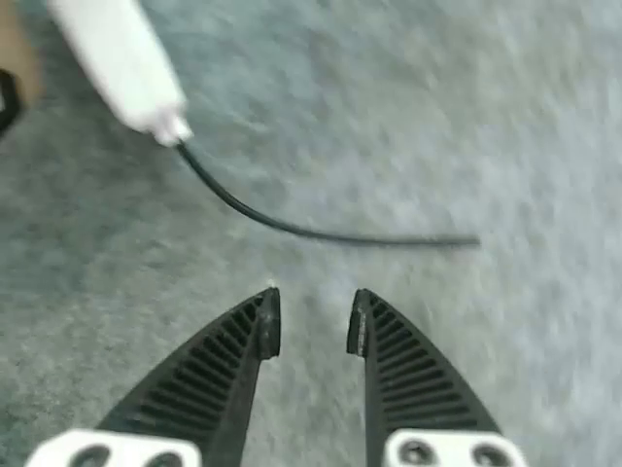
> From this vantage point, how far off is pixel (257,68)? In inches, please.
around 6.3 in
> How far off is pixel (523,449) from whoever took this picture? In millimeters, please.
around 202 mm
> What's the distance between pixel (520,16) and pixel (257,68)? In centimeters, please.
around 11.1 cm
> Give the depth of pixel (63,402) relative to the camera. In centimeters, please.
around 15.7 cm
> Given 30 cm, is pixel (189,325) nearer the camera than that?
yes
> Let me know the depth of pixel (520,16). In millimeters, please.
around 181 mm
